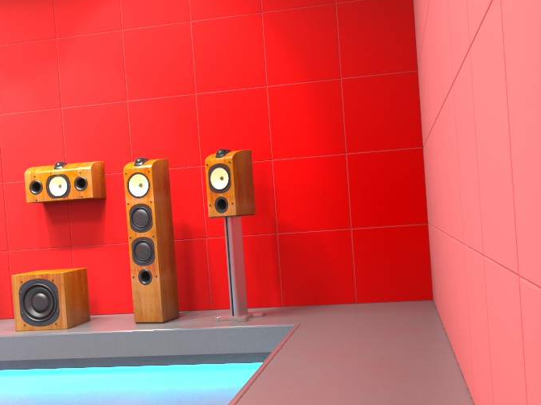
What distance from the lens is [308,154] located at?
4.81 m

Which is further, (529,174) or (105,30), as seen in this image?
(105,30)

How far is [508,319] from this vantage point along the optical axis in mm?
1382

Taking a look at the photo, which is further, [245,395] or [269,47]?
[269,47]

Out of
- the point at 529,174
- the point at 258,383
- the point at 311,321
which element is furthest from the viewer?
the point at 311,321

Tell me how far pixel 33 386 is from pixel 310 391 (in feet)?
7.08

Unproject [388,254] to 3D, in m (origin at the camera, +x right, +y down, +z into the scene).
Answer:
(0.77, 0.34, 4.72)

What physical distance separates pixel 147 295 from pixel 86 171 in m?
1.01

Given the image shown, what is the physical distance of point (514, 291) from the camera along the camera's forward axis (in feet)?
4.20

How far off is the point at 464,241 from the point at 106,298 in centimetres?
339

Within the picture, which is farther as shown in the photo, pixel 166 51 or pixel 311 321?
pixel 166 51

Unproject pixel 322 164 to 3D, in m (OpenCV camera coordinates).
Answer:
(0.34, -0.25, 4.80)

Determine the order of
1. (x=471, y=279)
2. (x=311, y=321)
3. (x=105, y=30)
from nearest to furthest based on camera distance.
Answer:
(x=471, y=279) < (x=311, y=321) < (x=105, y=30)

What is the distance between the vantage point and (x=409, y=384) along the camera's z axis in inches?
99.2

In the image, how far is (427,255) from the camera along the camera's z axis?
4674 mm

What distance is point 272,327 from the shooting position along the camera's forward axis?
4047 mm

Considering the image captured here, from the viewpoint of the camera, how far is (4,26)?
5.20m

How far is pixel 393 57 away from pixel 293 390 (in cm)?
281

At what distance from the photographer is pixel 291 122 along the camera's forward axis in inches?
190

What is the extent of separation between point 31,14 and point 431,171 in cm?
314

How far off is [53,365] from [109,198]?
1228 millimetres

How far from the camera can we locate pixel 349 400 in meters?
2.36

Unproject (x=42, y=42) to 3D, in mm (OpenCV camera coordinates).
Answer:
(-1641, -1153, 5146)
